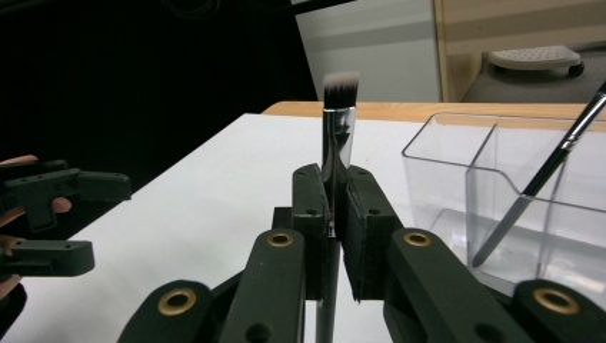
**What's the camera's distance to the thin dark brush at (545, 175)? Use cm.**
The z-distance from the camera to the thin dark brush at (545, 175) is 19 cm.

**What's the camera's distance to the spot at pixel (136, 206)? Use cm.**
The z-distance from the camera to the spot at pixel (136, 206) is 49 cm.

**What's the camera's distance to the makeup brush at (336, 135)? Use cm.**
The z-distance from the camera to the makeup brush at (336, 135) is 9 cm.

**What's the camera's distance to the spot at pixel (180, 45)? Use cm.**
The z-distance from the camera to the spot at pixel (180, 45) is 125 cm.

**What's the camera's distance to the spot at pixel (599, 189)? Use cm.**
The z-distance from the camera to the spot at pixel (599, 189) is 20 cm.

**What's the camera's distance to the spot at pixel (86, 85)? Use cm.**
The z-distance from the camera to the spot at pixel (86, 85) is 98 cm.

